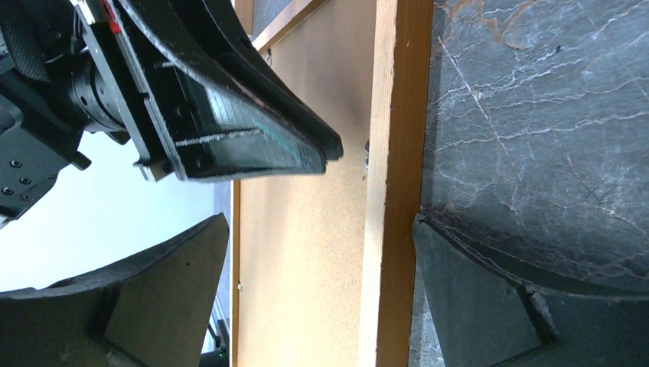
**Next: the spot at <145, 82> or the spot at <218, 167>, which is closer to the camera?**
The spot at <145, 82>

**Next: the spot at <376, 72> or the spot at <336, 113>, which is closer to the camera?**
The spot at <376, 72>

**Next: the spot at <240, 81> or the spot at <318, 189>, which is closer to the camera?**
The spot at <240, 81>

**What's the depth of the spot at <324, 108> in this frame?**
About 22.3 centimeters

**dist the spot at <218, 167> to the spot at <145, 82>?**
About 5.5 centimeters

